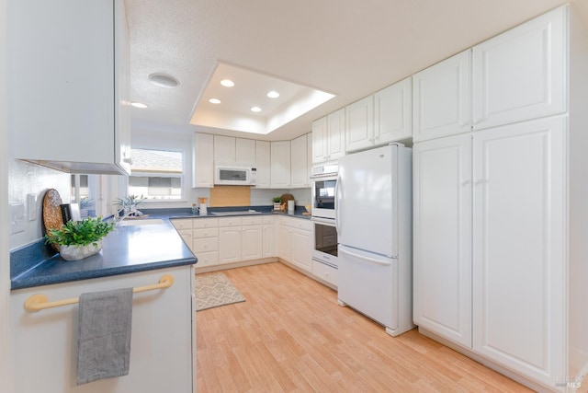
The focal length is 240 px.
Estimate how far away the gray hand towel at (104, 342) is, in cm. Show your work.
Edges: (106, 290), (103, 379)
Real size: about 35.5 cm
Size in pixels = sqrt((106 - 103)^2 + (379 - 290)^2) = 89 px
Depth = focal length * real size / size in pixels = 240 * 35.5 / 89 = 95.7 cm
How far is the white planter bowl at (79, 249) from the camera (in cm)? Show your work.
Edges: (59, 253), (102, 247)
Real size: about 20.0 cm
Size in pixels = sqrt((102 - 59)^2 + (253 - 247)^2) = 43 px
Depth = focal length * real size / size in pixels = 240 * 20.0 / 43 = 111.6 cm
